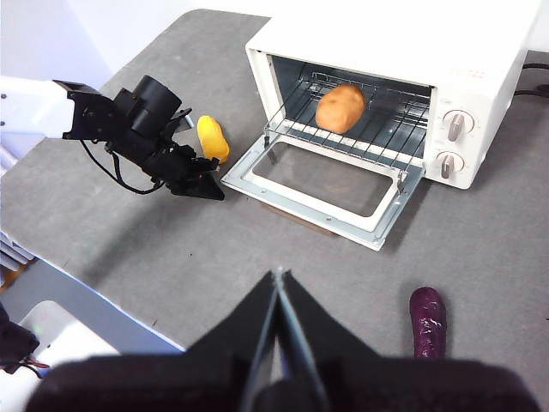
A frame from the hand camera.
1. If someone named the wrong side of the dark purple vegetable near [427, 320] for the yellow-orange vegetable near [212, 137] from the camera's view, which side would a correction say: right or left?
[a] right
[b] left
b
2. If a scanner moves across this frame right to left, which of the dark purple vegetable near [427, 320] or the orange-brown potato gets scanned earlier?
[a] the dark purple vegetable
[b] the orange-brown potato
a
3. If the orange-brown potato is handed over to where the yellow-orange vegetable near [212, 137] sits, which way does it travel in the image, right or left?
[a] left
[b] right
a
